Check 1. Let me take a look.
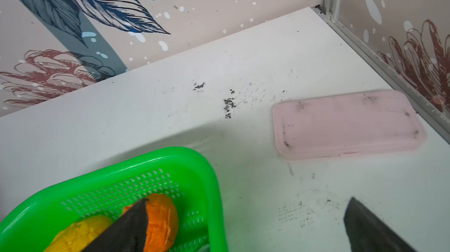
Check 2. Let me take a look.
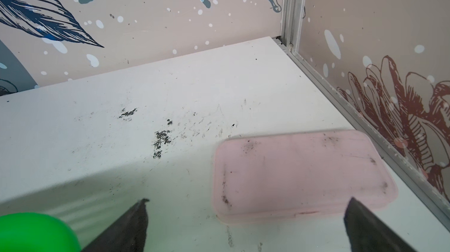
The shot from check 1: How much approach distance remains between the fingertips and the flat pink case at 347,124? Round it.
18 cm
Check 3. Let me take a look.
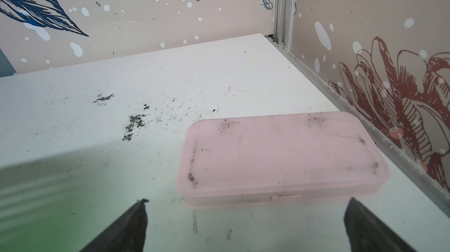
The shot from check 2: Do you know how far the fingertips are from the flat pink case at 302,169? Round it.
16 cm
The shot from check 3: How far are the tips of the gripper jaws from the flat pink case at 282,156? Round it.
11 cm
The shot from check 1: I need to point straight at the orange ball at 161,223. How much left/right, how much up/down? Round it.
Left: 10 cm / down: 14 cm
